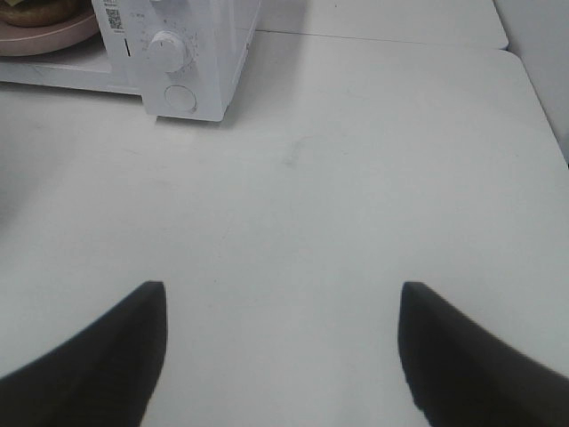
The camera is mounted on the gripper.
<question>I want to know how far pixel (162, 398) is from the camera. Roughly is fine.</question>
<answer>approx. 335 mm</answer>
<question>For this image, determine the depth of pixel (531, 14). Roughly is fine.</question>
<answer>approx. 650 mm</answer>
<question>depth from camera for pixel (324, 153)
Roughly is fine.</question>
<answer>approx. 516 mm</answer>
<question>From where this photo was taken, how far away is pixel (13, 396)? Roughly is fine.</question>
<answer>approx. 66 mm</answer>
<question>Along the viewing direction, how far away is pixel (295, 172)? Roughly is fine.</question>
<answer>approx. 495 mm</answer>
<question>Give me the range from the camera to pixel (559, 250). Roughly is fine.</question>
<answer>approx. 435 mm</answer>
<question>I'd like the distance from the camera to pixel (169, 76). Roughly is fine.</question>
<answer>approx. 485 mm</answer>
